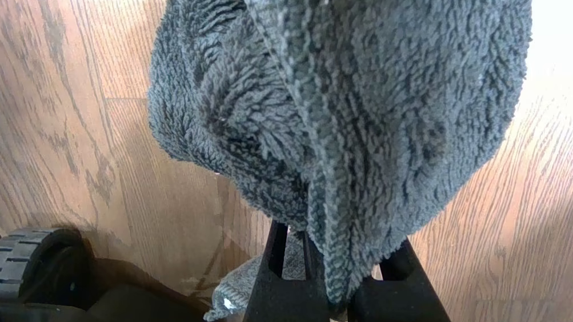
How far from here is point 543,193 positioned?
1.551ft

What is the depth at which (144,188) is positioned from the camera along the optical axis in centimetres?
48.8

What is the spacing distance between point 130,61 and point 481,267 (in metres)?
0.54

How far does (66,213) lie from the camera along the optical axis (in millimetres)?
510

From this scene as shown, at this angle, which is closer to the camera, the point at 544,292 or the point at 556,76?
the point at 556,76

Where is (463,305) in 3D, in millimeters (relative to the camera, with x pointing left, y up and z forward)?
(-275, -224, 546)

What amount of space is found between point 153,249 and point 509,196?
0.49 metres

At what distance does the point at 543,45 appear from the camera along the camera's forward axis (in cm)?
40.0

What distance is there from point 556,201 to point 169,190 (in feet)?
1.70

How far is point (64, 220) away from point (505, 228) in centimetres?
61.3

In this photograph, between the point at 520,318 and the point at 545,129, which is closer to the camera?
the point at 545,129

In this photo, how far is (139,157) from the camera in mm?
472

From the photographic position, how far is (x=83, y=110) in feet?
1.49

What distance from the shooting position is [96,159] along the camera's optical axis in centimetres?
47.6

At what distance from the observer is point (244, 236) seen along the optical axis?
19.89 inches

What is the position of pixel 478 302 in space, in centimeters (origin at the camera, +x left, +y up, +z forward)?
(-29.7, -21.9, 54.5)
